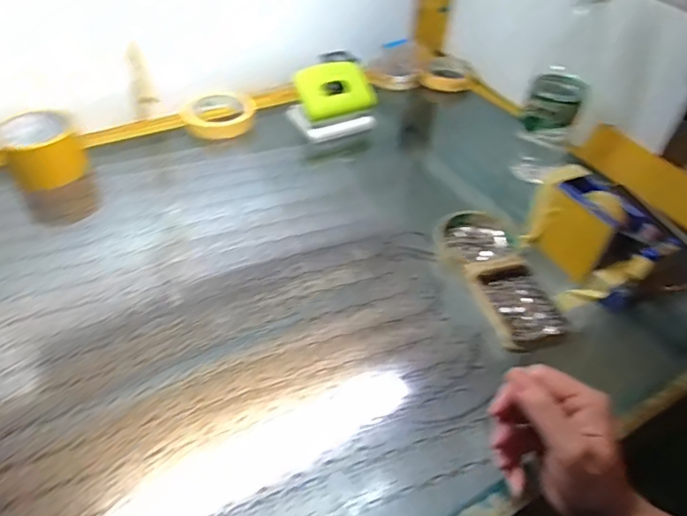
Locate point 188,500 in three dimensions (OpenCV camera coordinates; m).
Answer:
(-0.184, 0.288, 0.612)

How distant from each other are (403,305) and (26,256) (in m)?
0.385

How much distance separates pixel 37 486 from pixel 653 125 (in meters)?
0.707

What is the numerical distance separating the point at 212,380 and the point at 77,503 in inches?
4.86

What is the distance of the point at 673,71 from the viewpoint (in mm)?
557

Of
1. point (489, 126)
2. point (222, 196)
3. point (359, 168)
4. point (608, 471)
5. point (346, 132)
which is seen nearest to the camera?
point (608, 471)

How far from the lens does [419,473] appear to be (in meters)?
0.376

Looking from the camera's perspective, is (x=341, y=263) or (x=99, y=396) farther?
(x=341, y=263)

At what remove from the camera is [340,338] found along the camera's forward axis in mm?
463

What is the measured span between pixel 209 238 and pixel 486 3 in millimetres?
502

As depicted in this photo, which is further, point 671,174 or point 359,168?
point 359,168

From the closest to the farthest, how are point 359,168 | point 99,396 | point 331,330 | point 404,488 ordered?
point 404,488 < point 99,396 < point 331,330 < point 359,168

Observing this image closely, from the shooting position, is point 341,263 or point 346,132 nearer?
point 341,263

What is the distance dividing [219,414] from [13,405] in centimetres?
16.2

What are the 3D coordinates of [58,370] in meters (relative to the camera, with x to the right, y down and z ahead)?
(-0.236, 0.093, 0.427)

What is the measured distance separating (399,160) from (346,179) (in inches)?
18.48

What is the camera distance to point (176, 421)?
396 mm

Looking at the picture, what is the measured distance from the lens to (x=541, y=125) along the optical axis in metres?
0.608

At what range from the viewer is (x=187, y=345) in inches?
17.68

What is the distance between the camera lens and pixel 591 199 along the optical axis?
49.3 cm

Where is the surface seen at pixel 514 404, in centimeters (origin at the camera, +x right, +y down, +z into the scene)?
(11.3, 9.7, 34.0)

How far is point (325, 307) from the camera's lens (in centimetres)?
48.6

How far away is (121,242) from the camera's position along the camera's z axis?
539 millimetres
